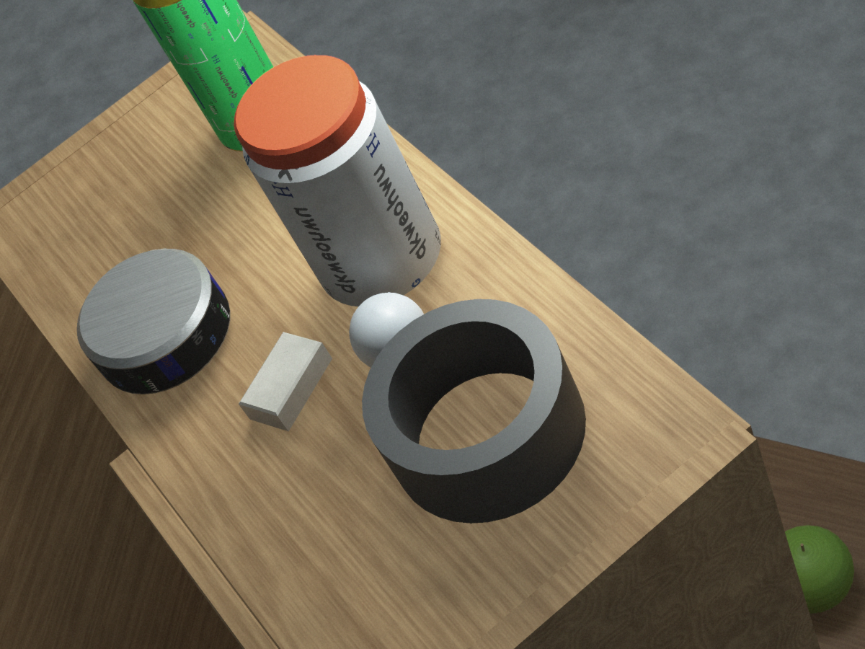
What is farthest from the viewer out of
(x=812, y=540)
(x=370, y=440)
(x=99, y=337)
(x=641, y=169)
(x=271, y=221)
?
(x=641, y=169)

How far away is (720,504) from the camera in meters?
0.779

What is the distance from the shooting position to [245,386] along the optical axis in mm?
889

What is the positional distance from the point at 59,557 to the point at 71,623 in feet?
0.166

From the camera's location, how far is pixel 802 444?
2.522 metres

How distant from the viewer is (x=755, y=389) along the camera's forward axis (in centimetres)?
261.0

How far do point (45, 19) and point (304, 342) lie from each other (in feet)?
10.589

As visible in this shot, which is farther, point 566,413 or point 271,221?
point 271,221

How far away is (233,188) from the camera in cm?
98.9

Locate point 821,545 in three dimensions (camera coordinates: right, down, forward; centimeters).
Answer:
(33.0, 18.8, 133.8)

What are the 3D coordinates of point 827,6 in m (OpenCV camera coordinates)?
(0.768, -0.618, 3.065)

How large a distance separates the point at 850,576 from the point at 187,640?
1.843 ft

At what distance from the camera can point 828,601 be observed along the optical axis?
1337 millimetres

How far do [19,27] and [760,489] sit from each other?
11.216ft

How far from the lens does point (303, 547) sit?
0.812m

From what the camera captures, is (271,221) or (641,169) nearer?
(271,221)

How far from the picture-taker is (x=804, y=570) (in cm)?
133.1
